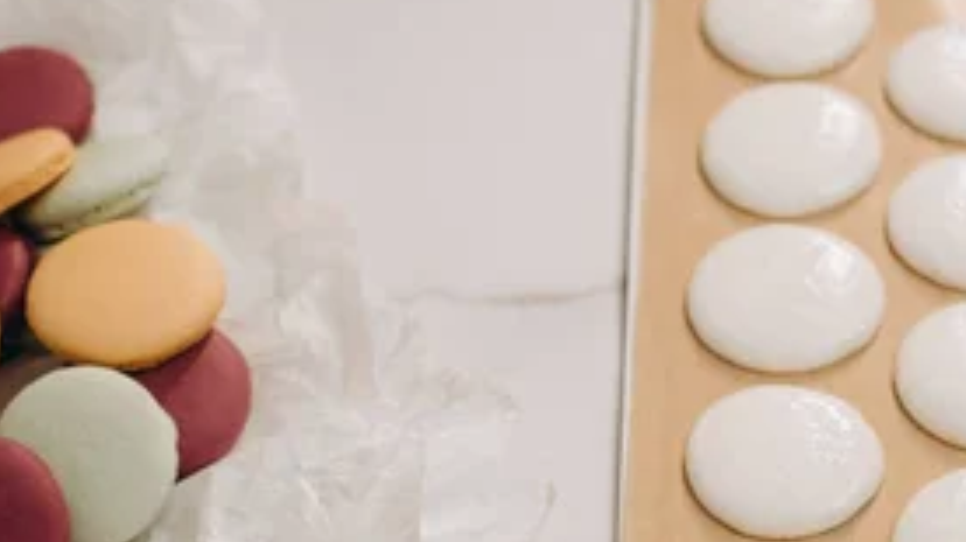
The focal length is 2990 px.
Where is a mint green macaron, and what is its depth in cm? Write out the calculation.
Location: (99, 452)
Edges: (57, 372), (145, 529)
Span in the image = √((145 − 57)² + (529 − 372)²) = 180 px
Real span ≈ 3.8 cm
Distance from the camera = focal length × real span ÷ span in the image = 2990 × 3.8 ÷ 180 = 63.1 cm
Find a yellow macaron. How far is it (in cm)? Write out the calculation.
Location: (124, 295)
Edges: (29, 309), (222, 281)
Span in the image = √((222 − 29)² + (309 − 281)²) = 195 px
Real span ≈ 4.3 cm
Distance from the camera = focal length × real span ÷ span in the image = 2990 × 4.3 ÷ 195 = 65.9 cm
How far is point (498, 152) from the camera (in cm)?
73.4
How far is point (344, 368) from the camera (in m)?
0.67
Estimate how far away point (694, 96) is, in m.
0.73
